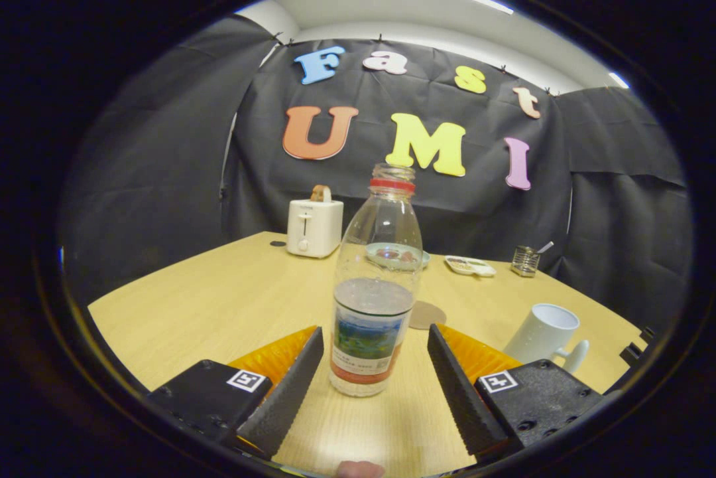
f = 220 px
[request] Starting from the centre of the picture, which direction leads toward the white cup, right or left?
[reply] Right
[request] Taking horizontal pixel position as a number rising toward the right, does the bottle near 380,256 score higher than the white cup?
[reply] No
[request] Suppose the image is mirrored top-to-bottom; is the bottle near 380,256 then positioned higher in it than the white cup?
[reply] No
